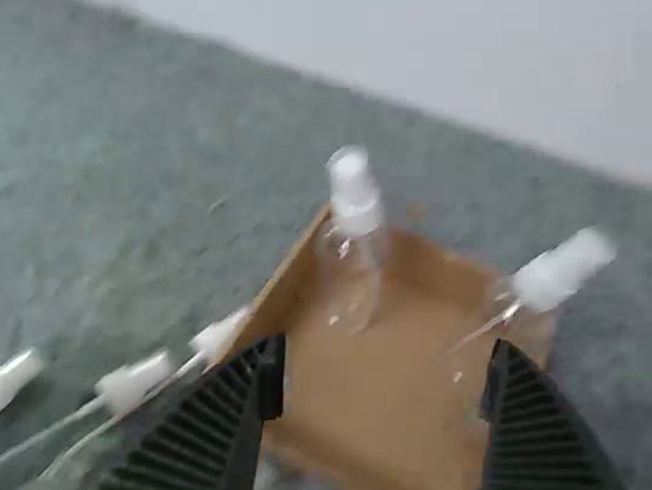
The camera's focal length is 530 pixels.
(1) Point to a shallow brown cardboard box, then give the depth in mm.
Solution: (x=402, y=418), 379 mm
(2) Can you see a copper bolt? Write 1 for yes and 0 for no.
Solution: 0
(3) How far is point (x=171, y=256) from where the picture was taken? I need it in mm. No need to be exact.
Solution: I'd estimate 446 mm.
